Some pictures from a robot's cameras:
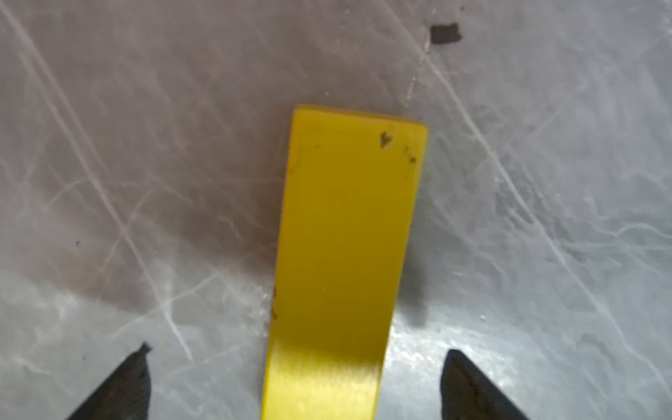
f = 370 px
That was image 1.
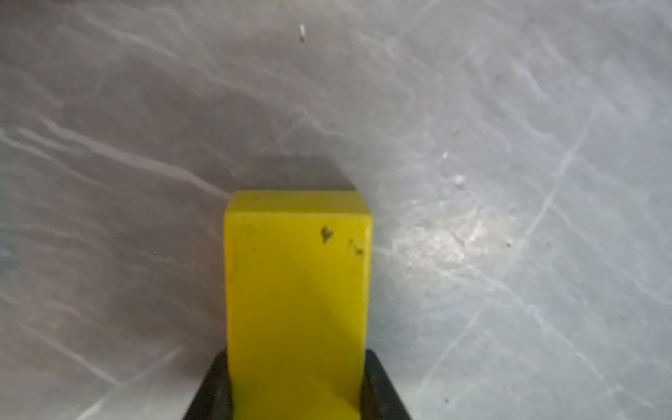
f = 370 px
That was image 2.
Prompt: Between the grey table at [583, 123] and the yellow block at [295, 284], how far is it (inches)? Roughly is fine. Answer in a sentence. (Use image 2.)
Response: The vector from the yellow block at [295, 284] to the grey table at [583, 123] has a length of 3in.

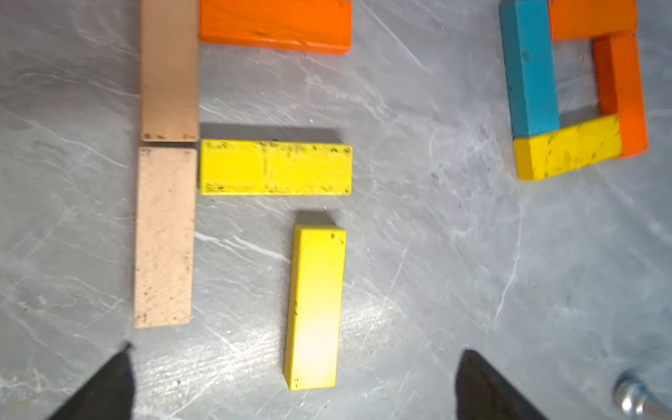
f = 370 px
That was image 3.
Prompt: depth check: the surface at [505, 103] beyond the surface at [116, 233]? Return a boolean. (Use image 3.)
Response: true

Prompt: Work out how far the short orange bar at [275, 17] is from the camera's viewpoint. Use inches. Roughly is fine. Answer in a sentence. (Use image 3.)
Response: The short orange bar at [275, 17] sits 8in from the camera.

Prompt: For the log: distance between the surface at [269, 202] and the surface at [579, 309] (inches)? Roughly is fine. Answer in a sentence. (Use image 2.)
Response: Between the surface at [269, 202] and the surface at [579, 309], the distance is 3in.

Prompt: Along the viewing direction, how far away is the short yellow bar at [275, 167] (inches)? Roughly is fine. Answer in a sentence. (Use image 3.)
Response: The short yellow bar at [275, 167] is at a depth of 8in.

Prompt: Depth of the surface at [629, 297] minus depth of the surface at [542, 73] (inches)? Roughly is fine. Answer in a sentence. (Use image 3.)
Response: Relative to the surface at [542, 73], the surface at [629, 297] is further back by 3in.

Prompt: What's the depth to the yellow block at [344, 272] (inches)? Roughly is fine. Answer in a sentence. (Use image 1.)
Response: The camera is separated from the yellow block at [344, 272] by 4in.

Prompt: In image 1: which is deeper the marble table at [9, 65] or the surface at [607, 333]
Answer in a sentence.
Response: Between the marble table at [9, 65] and the surface at [607, 333], the more distant from the lens is the surface at [607, 333].

